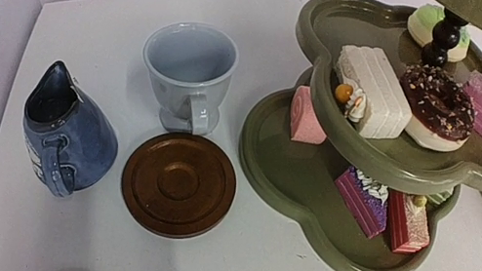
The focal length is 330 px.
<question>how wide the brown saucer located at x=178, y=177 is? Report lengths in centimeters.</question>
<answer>~10.8 centimeters</answer>
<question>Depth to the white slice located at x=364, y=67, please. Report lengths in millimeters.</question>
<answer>~207 millimeters</answer>
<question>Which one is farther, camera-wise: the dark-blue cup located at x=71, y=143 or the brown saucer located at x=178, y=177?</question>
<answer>The brown saucer</answer>
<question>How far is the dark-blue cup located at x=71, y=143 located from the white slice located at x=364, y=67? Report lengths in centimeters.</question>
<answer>~23.8 centimeters</answer>
